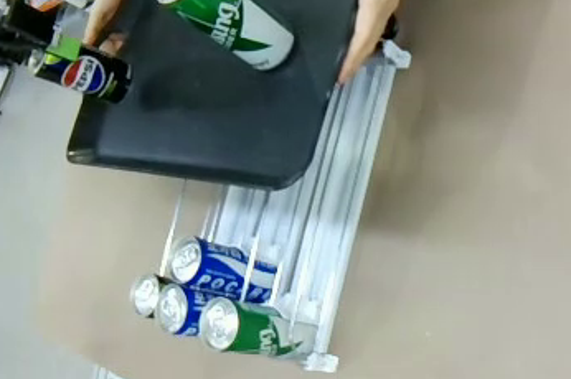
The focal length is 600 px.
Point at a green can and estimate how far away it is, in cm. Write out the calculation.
Location: (238, 328)
Edges: (253, 352), (261, 305)
Size in the image = sqrt((261 - 253)^2 + (352 - 305)^2) = 48 px
Real size ≈ 4.7 cm
Depth = focal length * real size / size in the image = 600 * 4.7 / 48 = 58.8 cm
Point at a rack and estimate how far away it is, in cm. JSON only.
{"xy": [301, 226], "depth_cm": 70.6}
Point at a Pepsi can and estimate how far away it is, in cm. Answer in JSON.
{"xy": [180, 304], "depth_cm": 59.1}
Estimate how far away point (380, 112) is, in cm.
68.4
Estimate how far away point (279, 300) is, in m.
0.693
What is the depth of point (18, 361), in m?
2.565
